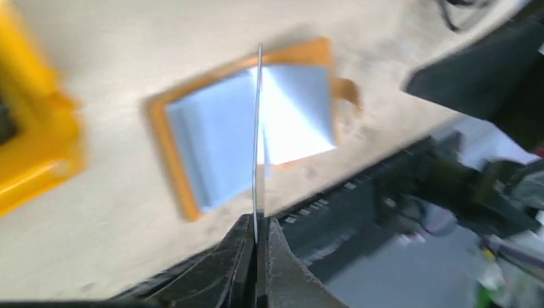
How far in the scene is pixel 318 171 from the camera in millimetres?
417

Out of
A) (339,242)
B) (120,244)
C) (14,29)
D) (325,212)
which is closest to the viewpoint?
(14,29)

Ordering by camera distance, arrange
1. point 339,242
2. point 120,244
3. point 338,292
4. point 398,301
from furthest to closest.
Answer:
point 398,301, point 338,292, point 339,242, point 120,244

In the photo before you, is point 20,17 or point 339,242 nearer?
point 20,17

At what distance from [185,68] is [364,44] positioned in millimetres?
199

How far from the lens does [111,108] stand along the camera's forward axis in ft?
0.853

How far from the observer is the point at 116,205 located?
0.282m

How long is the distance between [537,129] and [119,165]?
10.32 inches

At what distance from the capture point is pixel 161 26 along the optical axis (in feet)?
0.869

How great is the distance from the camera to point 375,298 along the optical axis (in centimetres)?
57.7

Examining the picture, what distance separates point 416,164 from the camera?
1.724ft

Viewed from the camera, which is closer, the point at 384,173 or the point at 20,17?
the point at 20,17

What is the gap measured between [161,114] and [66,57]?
0.222ft

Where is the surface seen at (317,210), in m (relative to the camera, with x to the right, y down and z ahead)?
(0.049, 0.060, 0.429)

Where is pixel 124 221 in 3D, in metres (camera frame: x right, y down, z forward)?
(-0.104, 0.048, 0.290)

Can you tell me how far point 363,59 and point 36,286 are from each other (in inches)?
13.26

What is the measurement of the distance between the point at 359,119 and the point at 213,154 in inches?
7.53

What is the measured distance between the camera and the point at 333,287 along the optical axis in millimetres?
491

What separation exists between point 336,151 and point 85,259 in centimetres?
25.6

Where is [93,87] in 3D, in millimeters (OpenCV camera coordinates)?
(-108, -40, 249)

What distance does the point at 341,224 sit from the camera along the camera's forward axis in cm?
46.4

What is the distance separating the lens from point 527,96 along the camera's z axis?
0.243 metres
